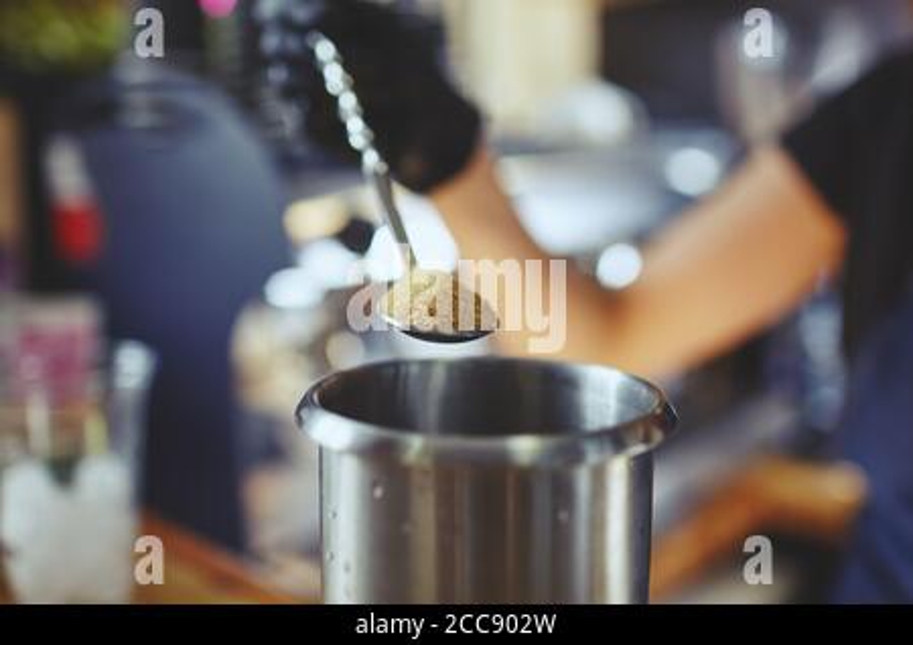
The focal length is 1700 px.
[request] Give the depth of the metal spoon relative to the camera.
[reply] 0.487 metres
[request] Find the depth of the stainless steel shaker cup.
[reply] 0.410 metres
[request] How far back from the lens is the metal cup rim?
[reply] 0.407 metres
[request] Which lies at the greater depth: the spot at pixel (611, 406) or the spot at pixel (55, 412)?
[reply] The spot at pixel (55, 412)
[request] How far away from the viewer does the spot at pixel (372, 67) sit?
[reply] 0.590 metres
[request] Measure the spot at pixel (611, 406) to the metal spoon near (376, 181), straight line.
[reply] 0.099 metres
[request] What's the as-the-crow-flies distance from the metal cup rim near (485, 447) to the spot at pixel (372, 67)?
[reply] 0.221 metres
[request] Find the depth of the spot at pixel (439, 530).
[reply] 0.414 metres
